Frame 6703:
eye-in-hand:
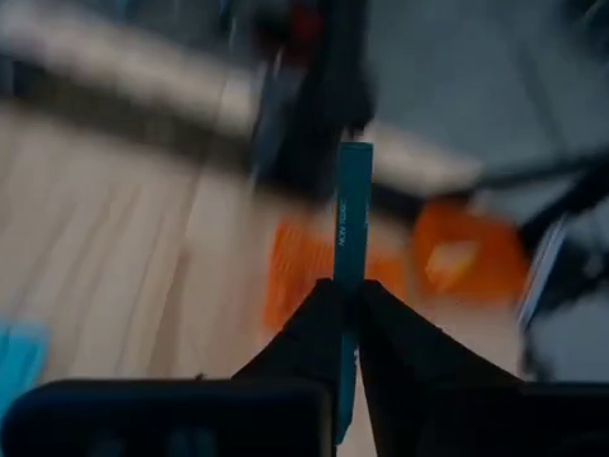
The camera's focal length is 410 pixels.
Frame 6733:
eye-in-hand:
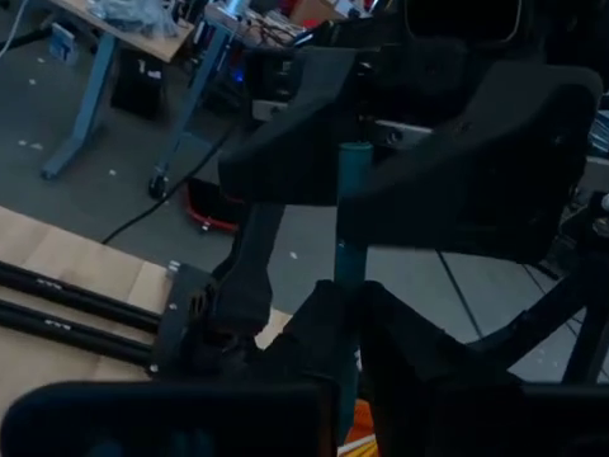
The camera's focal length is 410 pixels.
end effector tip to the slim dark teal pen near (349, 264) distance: 15 mm
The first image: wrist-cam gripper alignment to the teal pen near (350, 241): left by 1 mm, then up by 18 mm
